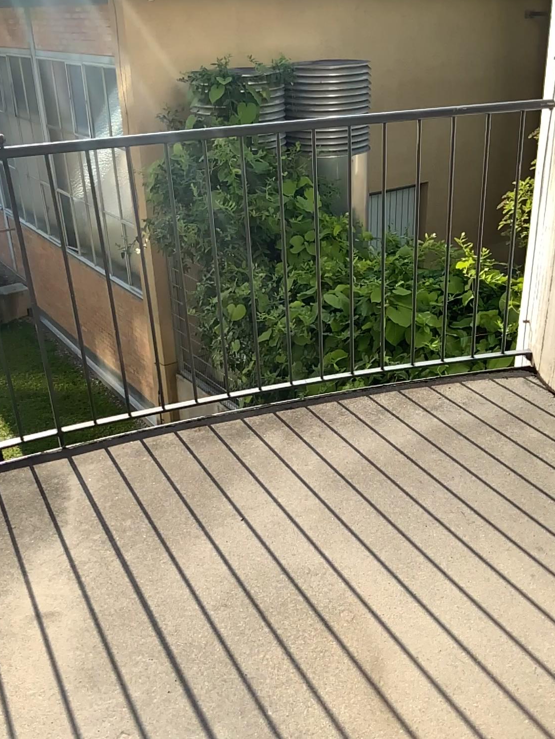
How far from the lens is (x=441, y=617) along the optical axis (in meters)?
2.00

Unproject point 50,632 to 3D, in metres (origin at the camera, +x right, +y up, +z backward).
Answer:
(-0.57, -0.66, -1.99)

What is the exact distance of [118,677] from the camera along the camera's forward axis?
6.06 ft

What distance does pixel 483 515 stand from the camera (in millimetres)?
2385

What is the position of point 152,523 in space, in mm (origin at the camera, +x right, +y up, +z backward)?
(-378, -464, -2406)

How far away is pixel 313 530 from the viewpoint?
235 cm

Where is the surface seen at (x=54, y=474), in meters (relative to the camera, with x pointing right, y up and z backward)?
(-0.74, -0.35, -2.67)

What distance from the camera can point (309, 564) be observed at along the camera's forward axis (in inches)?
87.0

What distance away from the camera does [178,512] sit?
2467mm

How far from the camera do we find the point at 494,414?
294 centimetres

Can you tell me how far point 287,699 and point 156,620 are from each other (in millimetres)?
424

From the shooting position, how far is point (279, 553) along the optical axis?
2259mm

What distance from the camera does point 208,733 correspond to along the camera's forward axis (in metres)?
1.69
